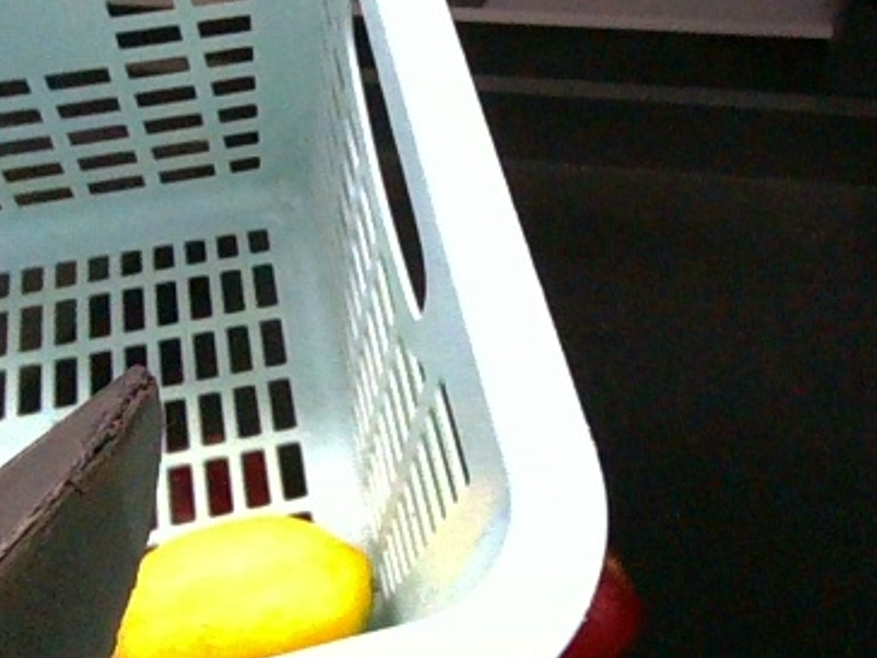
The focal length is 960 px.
(1) Please estimate the fingertips' distance from the lemon near 244,591.
(1) 4.7 inches (2) 2.5 inches (3) 8.8 inches
Solution: (3)
